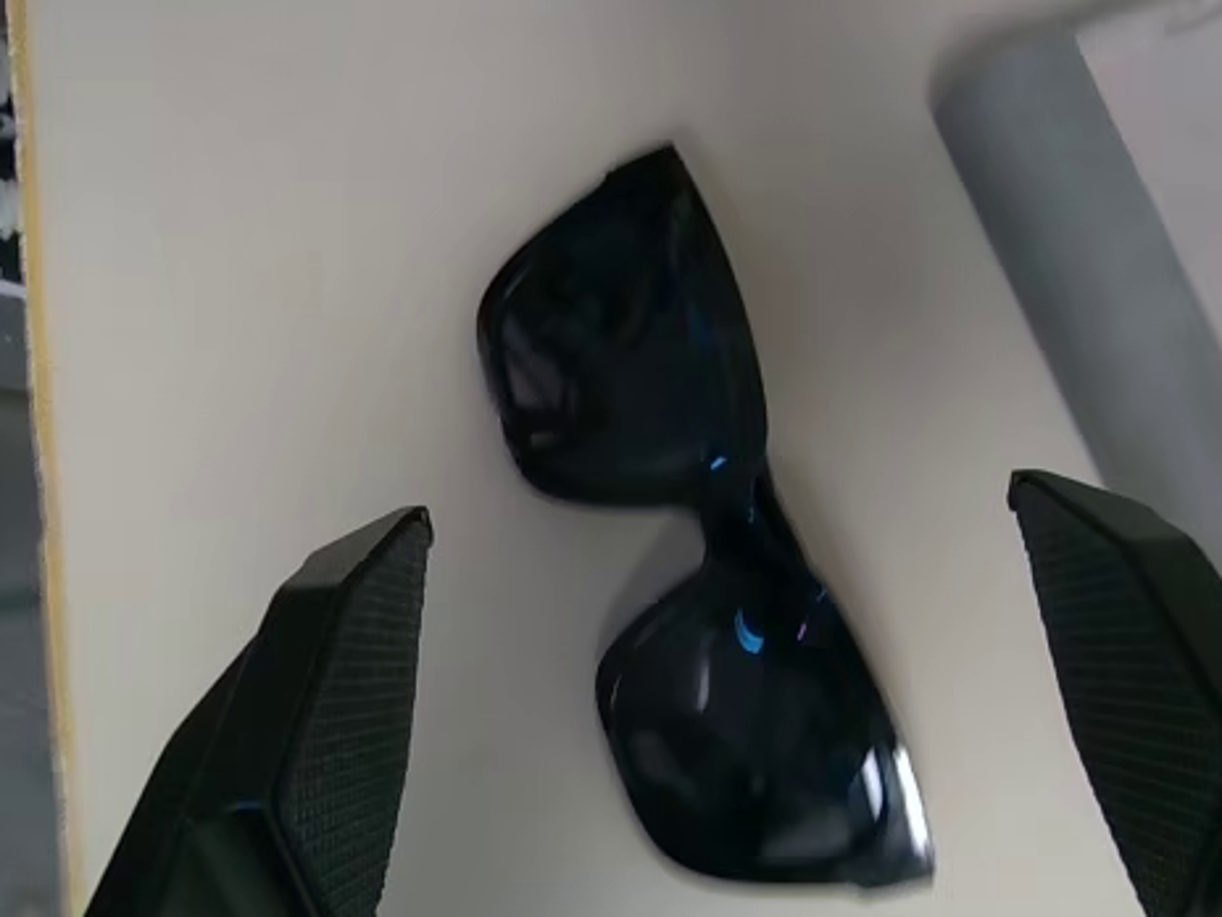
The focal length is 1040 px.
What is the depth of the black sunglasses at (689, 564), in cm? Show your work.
Physical size ≈ 12.8 cm
Edges: (563, 215), (805, 881)
Size in pixels = √((805 − 563)² + (881 − 215)²) = 709 px
Depth = focal length × physical size ÷ size in pixels = 1040 × 12.8 ÷ 709 = 18.8 cm
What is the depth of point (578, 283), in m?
0.19
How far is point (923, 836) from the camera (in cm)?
18.6
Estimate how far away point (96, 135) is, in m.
0.21
